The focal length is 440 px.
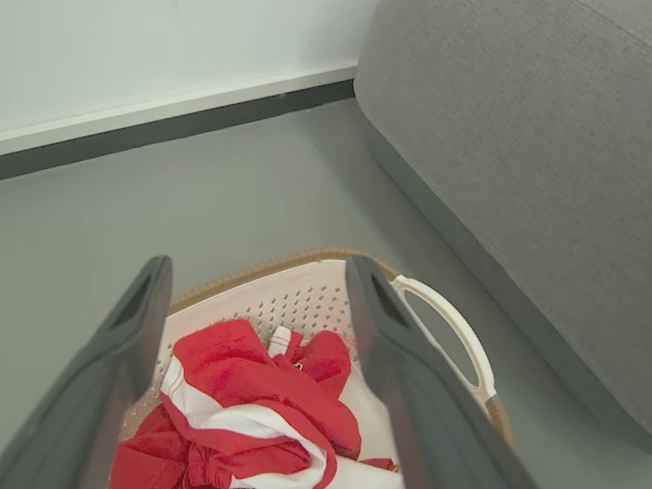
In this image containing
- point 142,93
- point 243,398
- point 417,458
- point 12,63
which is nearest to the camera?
point 417,458

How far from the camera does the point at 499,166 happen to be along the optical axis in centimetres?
43.2

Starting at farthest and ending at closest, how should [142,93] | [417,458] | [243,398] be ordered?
[142,93]
[243,398]
[417,458]

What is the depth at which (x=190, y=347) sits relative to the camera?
356 mm

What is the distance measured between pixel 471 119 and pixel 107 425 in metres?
0.439

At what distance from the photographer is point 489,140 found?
432 mm

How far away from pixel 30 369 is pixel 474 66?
0.521 metres

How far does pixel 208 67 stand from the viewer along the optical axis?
1.862 feet

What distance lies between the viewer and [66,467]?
0.055m

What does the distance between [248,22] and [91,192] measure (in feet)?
0.987

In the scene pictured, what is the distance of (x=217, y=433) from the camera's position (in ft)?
1.061

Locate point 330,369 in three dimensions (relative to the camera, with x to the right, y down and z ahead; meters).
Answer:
(0.005, 0.121, 0.426)

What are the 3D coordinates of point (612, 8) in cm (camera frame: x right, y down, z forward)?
(21.7, -17.9, 35.8)

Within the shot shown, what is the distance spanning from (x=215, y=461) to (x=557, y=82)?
1.332 feet

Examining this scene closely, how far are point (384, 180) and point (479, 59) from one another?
249 mm

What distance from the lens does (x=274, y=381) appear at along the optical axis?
1.155 ft

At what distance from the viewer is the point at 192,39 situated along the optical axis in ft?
1.734

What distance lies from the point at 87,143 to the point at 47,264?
178 mm

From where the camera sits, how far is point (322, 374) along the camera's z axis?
1.386 feet

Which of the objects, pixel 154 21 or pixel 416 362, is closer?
pixel 416 362

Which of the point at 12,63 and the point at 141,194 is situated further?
the point at 141,194

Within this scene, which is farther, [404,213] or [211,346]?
[404,213]

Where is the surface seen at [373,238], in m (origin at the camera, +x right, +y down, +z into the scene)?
(0.062, -0.008, 0.592)
